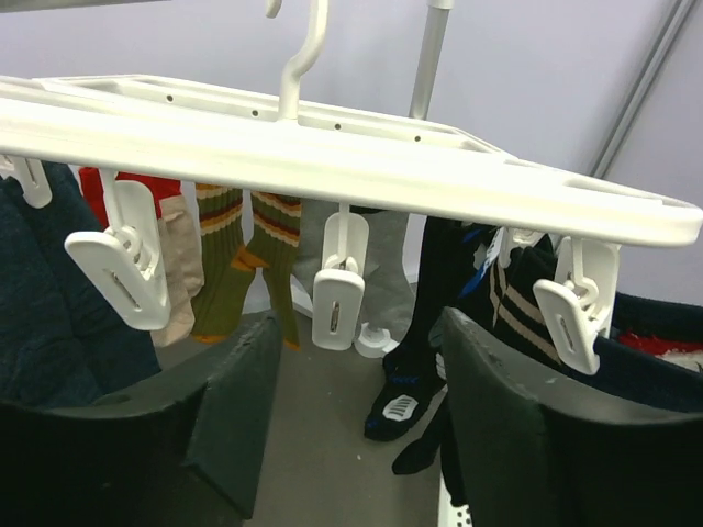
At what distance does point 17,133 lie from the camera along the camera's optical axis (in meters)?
0.114

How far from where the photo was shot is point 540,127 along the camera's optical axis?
773 millimetres

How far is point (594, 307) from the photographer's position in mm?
160

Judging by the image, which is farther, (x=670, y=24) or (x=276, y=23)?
(x=670, y=24)

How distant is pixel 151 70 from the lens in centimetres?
51.6

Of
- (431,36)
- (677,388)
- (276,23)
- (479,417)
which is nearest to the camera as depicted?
(479,417)

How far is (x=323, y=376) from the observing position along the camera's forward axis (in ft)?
2.212

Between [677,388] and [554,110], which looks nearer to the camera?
[677,388]

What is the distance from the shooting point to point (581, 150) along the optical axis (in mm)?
843

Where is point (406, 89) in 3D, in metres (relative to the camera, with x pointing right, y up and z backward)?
(0.075, 0.262, -0.640)

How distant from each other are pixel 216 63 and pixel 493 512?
0.583 m

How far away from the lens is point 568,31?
0.673m

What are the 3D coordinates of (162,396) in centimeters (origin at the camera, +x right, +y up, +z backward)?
(-3.6, -2.4, -7.8)

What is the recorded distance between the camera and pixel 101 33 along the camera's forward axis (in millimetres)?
480

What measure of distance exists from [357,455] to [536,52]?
66.9cm

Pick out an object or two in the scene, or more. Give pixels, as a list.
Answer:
- dangling clip (337,300)

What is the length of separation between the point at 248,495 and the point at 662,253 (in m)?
0.907

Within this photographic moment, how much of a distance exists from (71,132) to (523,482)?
0.133 metres
